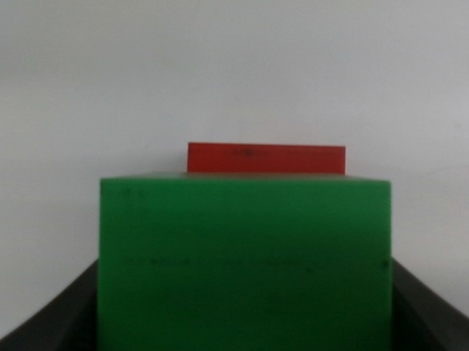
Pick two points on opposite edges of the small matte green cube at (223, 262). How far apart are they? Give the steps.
True size ≈ 5.0 cm
Edges: (98, 262), (392, 262)
Apparent size = 392 - 98 = 294 px
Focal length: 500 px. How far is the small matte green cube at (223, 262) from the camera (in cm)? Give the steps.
Depth = focal length × true size / apparent size = 500 × 5.0 / 294 = 8.5 cm
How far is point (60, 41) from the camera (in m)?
0.198
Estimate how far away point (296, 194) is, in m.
0.084
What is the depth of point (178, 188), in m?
0.083
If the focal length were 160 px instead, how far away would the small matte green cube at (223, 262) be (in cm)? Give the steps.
Depth = focal length × true size / apparent size = 160 × 5.0 / 294 = 2.7 cm
